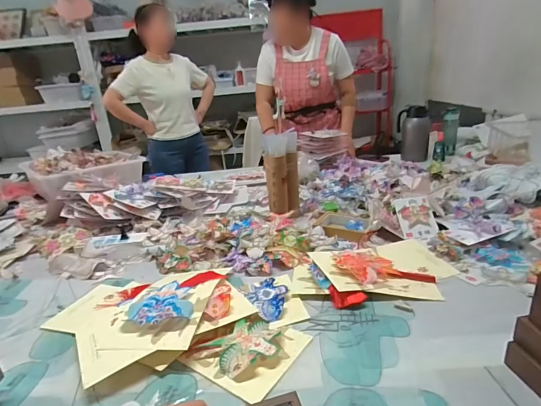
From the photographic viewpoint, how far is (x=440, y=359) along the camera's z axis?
1.913 ft

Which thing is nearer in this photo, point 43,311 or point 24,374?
point 24,374

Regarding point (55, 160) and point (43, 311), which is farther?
point (55, 160)

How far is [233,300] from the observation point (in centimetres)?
72.9

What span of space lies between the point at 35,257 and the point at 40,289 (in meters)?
0.25

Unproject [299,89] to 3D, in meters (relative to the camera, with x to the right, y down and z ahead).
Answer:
(0.150, -0.593, 1.774)

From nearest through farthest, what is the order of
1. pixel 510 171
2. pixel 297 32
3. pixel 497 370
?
1. pixel 497 370
2. pixel 510 171
3. pixel 297 32

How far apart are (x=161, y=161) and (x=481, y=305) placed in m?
1.83

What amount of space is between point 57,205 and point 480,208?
1484 mm

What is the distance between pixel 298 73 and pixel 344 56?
0.25 metres

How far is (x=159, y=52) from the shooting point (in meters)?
1.91

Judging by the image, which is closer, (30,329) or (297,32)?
(30,329)

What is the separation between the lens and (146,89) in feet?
6.19

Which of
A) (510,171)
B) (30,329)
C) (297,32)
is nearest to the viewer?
(30,329)

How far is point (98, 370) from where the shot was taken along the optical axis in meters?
0.57

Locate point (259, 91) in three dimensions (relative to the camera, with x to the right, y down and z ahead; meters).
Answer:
(-0.059, -0.602, 1.831)

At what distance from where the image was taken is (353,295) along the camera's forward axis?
723 mm

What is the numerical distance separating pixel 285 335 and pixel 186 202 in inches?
28.69

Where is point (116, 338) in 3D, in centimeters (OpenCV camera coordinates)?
(-28.6, 25.3, 63.3)

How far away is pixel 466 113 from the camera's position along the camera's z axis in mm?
2412

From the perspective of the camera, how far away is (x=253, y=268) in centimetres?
88.9

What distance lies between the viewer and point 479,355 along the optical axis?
1.891 ft

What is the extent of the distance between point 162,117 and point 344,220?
132.9 centimetres
